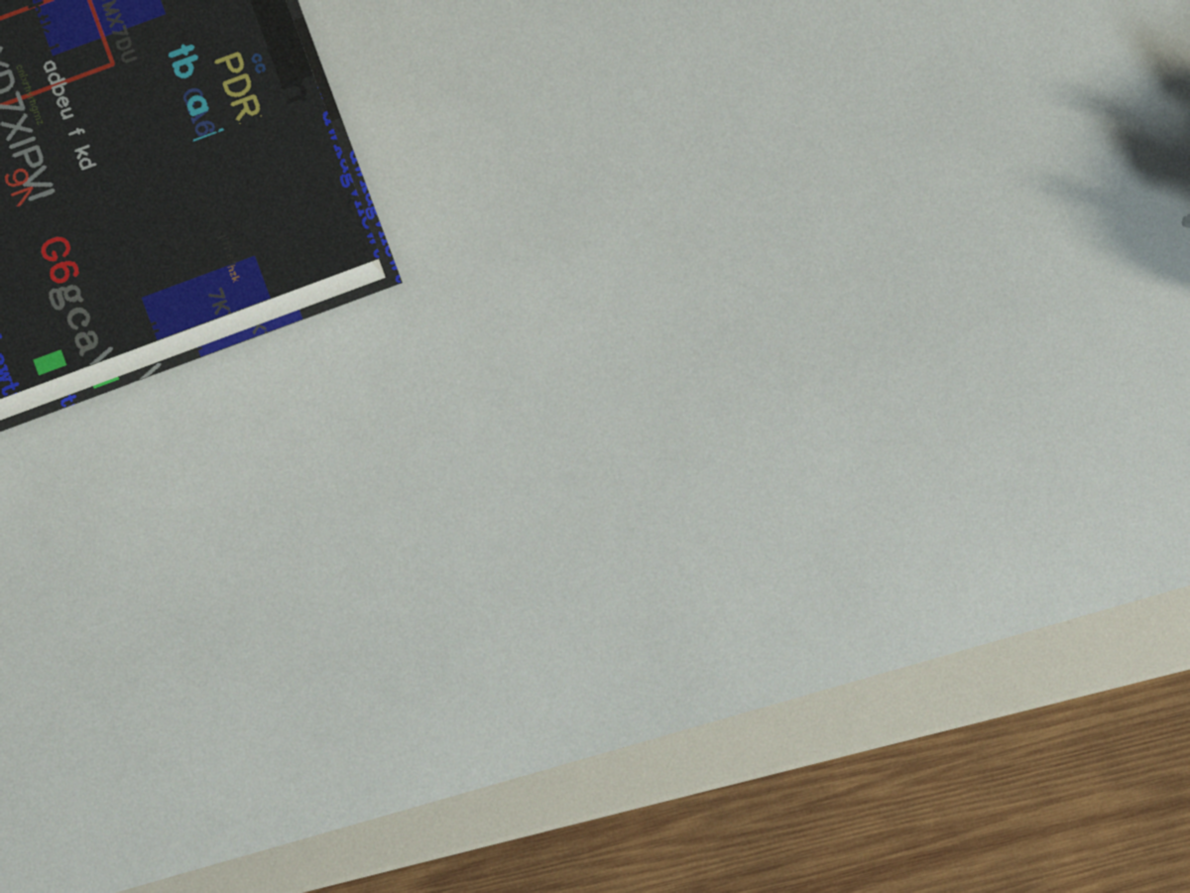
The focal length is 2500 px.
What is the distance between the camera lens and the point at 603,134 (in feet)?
1.161

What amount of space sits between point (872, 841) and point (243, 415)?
4.805 feet

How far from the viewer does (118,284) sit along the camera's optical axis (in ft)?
1.041

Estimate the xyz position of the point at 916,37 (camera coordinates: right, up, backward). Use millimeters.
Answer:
(46, 58, -354)

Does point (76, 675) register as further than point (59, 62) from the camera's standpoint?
Yes

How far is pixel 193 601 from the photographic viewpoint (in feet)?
1.156

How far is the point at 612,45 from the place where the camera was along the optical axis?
35.4 centimetres

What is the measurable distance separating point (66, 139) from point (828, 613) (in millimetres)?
123

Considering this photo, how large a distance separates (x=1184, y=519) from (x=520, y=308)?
0.098 m

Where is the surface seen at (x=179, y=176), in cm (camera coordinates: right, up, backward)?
(-5.3, 3.4, -31.8)

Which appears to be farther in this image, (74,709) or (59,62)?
(74,709)

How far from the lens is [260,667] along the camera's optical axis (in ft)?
1.155

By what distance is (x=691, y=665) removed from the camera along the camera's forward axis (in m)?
0.352

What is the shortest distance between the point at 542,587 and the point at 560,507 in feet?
0.038

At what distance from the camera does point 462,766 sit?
0.352 metres

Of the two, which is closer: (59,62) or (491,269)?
(59,62)

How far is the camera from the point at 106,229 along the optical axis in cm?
31.7

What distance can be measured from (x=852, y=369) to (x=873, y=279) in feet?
0.043

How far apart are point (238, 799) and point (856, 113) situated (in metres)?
0.130

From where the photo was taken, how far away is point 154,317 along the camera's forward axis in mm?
317

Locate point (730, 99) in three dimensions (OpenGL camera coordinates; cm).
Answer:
(1.9, 4.9, -35.4)
